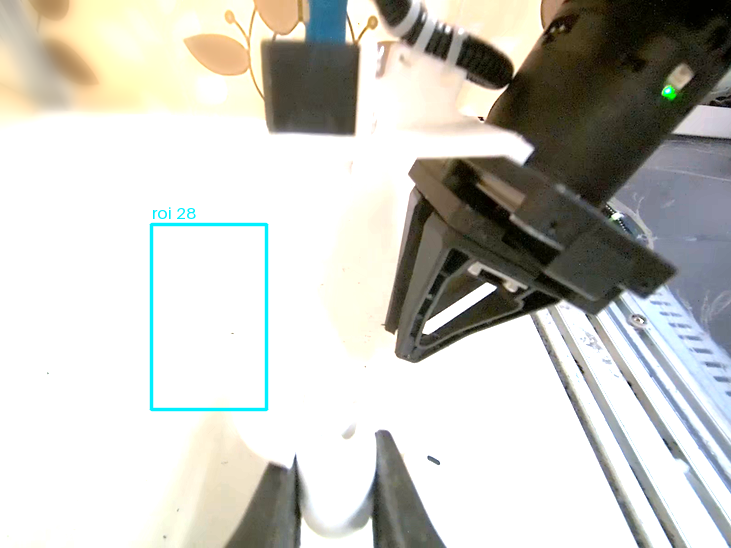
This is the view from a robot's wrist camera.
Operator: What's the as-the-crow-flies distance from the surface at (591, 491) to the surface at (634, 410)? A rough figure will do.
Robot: It's about 7 cm.
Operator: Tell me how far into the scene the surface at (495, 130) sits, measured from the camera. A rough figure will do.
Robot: That's 11 cm.
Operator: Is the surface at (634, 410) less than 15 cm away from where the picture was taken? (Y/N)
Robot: N.
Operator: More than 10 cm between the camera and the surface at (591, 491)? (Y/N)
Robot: Y.
